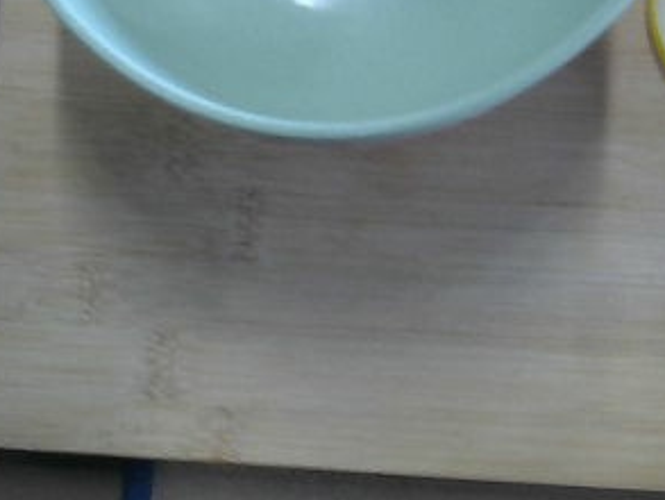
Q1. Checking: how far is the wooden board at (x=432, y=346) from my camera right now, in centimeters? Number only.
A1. 27.1

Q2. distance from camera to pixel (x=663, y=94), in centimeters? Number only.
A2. 26.9

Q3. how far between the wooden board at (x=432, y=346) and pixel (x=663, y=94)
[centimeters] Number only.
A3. 8.6

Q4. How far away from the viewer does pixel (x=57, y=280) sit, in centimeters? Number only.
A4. 26.9

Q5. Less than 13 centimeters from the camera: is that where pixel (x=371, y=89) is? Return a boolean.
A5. False

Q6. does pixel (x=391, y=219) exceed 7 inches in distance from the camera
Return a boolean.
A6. True

